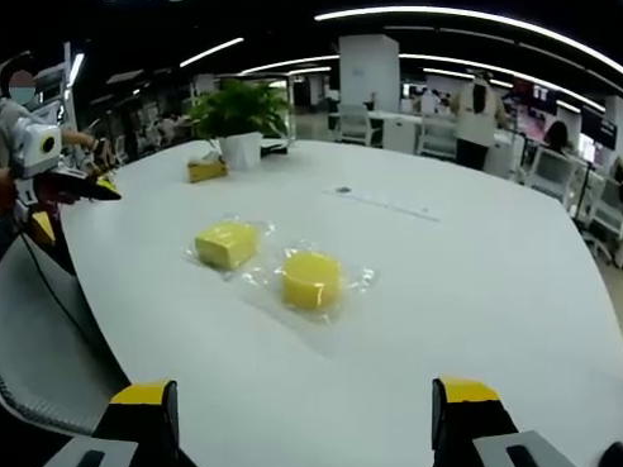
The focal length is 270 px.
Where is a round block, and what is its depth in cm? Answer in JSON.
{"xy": [312, 280], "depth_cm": 31.0}
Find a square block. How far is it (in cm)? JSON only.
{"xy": [227, 243], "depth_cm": 38.4}
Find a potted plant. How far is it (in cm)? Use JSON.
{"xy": [238, 106], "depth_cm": 73.0}
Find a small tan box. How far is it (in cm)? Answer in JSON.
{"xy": [207, 170], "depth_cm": 79.5}
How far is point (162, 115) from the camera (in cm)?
446.4
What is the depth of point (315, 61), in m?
4.393
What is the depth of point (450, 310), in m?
0.301
